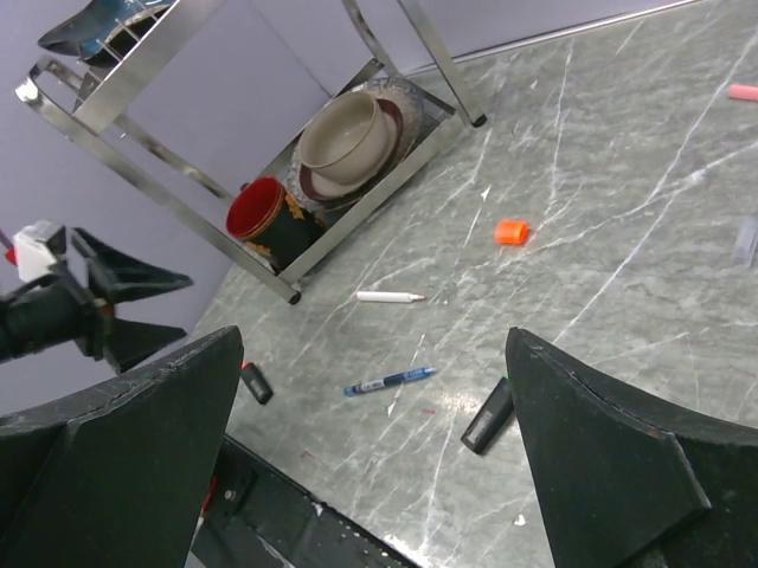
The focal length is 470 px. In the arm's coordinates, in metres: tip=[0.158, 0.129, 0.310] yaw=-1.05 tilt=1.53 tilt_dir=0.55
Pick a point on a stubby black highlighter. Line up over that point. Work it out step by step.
Stubby black highlighter: at (495, 411)
Where the gripper would land: (614, 509)
Offset right in the image ≈ -0.079 m
Offset up in the image ≈ 0.090 m
Image right, in the arm's axes = (cos(yaw), sin(yaw)) = (cos(-1.05), sin(-1.05)) = (0.498, -0.867)
Image up, in the arm's axes = (-sin(yaw), cos(yaw)) = (0.867, 0.498)
Move = offset right × image right + offset up × image up = -0.079 × (0.498, -0.867) + 0.090 × (0.867, 0.498) = (0.039, 0.113) m
Goal = tip + move = (0.158, 0.129) + (0.039, 0.113) = (0.197, 0.242) m
Distance to move = √(0.039² + 0.113²) = 0.120 m
Lined up before moving (within 0.02 m)? 0.120 ≥ 0.02, so no
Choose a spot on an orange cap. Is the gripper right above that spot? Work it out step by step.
Orange cap: at (509, 231)
Where the gripper would land: (614, 509)
Offset right in the image ≈ -0.033 m
Offset up in the image ≈ 0.292 m
Image right, in the arm's axes = (cos(yaw), sin(yaw)) = (cos(-1.05), sin(-1.05)) = (0.498, -0.867)
Image up, in the arm's axes = (-sin(yaw), cos(yaw)) = (0.867, 0.498)
Move = offset right × image right + offset up × image up = -0.033 × (0.498, -0.867) + 0.292 × (0.867, 0.498) = (0.237, 0.174) m
Goal = tip + move = (0.158, 0.129) + (0.237, 0.174) = (0.395, 0.303) m
Distance to move = √(0.237² + 0.174²) = 0.294 m
Lined up (within 0.02 m)? 0.294 ≥ 0.02, so no
